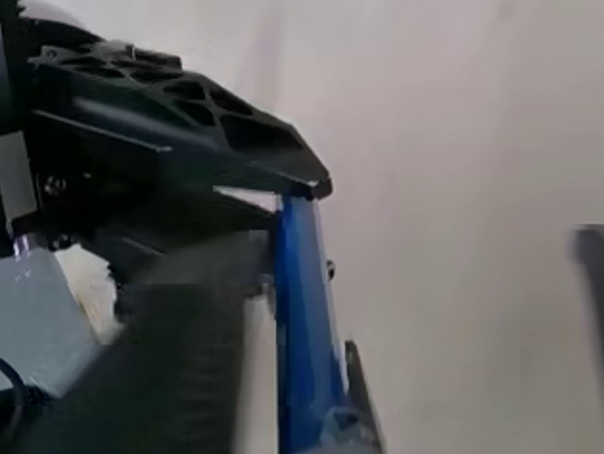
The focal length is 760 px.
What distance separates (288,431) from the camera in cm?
9.5

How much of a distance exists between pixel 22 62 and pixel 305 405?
10.2cm

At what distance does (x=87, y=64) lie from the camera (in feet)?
0.531

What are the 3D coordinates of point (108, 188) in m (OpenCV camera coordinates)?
(-0.042, -0.009, 0.172)

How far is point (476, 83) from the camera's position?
0.752 ft

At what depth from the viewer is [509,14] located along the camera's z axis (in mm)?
225

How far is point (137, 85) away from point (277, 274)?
2.14 inches

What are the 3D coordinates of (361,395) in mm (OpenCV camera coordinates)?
(8, 22, 101)

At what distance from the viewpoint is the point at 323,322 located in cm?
10.8

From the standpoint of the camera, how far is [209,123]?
139 millimetres

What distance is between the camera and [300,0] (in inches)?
11.79

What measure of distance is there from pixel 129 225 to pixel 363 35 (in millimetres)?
135

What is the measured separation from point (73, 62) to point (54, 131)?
0.015m

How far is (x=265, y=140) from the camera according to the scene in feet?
0.442

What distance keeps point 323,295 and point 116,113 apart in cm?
6.1

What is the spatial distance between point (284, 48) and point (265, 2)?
28mm

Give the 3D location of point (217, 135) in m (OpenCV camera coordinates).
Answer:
(-0.015, -0.016, 0.133)

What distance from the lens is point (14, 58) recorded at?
0.158 meters
